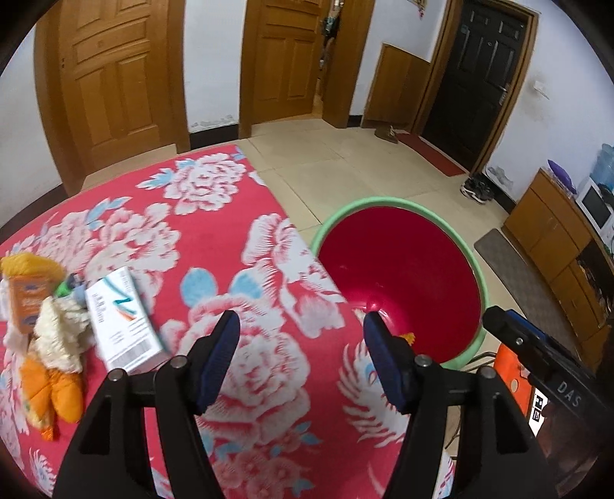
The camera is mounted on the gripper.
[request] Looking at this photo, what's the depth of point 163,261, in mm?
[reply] About 192mm from the camera.
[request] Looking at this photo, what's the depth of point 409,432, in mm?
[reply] About 46mm from the camera.
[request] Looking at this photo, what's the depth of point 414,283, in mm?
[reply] About 394mm from the camera.
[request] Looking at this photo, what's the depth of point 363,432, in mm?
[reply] About 126mm from the camera.
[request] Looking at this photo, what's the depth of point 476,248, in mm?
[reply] About 1120mm from the camera.
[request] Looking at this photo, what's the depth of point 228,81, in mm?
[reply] About 1128mm from the camera.
